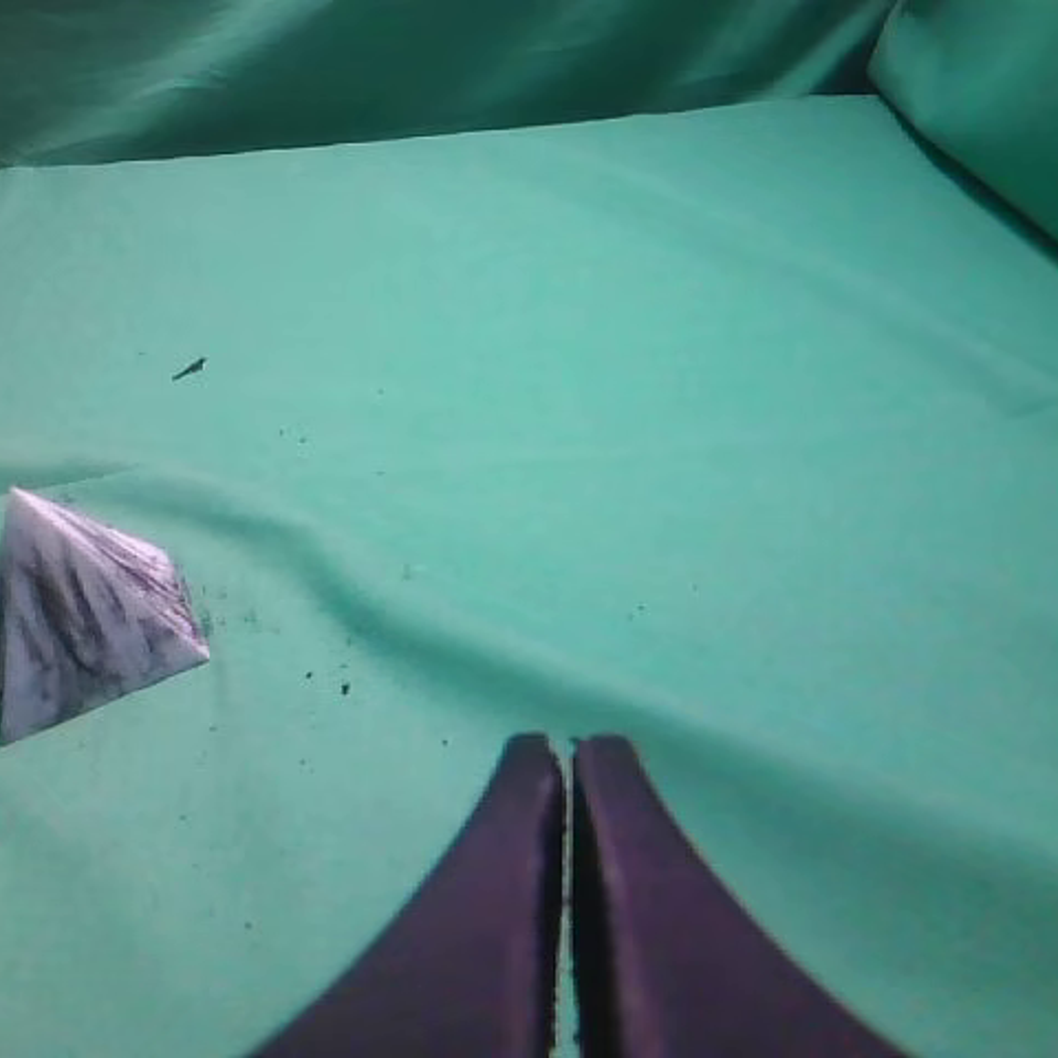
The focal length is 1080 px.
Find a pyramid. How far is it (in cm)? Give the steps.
Pixel: (84, 622)
Edge pixels: (25, 491), (108, 700)
Apparent span = √((108 − 25)² + (700 − 491)²) = 225 px
Physical span ≈ 6.5 cm
Depth = focal length × physical span ÷ apparent span = 1080 × 6.5 ÷ 225 = 31.2 cm
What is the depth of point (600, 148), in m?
0.649
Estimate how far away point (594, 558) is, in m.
0.355
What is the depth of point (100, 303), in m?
0.535
